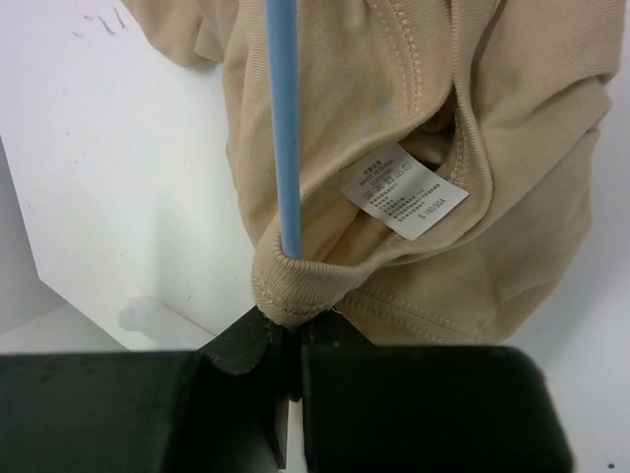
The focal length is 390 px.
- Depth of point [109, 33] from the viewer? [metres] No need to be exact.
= 0.27
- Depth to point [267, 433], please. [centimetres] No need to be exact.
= 7
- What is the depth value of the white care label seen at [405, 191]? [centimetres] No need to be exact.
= 13
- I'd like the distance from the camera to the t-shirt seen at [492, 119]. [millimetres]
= 129
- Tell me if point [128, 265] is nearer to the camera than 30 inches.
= yes
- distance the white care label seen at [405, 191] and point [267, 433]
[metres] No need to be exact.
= 0.09
